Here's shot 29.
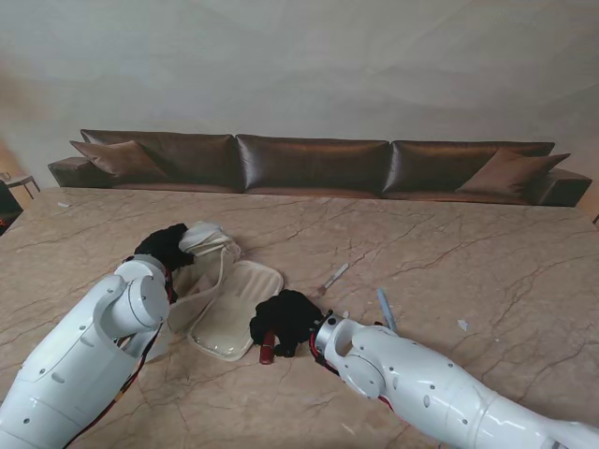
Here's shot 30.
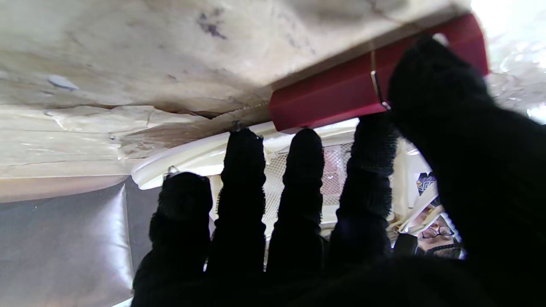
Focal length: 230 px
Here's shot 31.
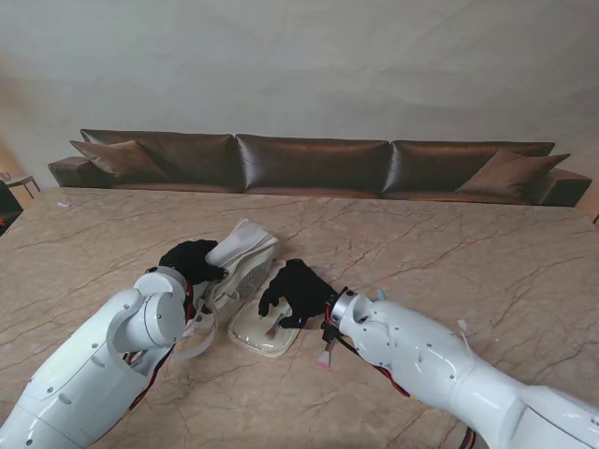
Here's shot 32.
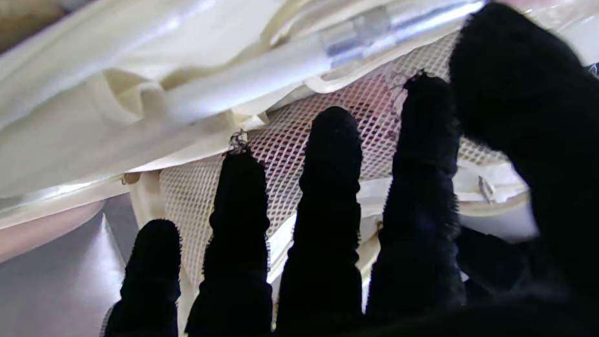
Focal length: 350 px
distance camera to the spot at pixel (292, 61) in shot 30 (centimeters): 9.2
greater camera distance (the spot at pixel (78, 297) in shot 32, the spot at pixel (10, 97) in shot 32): spot at pixel (78, 297) in shot 32
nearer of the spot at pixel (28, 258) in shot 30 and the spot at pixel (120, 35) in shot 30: spot at pixel (120, 35) in shot 30
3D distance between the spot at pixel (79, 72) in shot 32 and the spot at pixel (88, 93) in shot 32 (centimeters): 0.7
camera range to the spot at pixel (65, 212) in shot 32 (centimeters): 39.8
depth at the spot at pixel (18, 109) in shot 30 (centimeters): 10.7
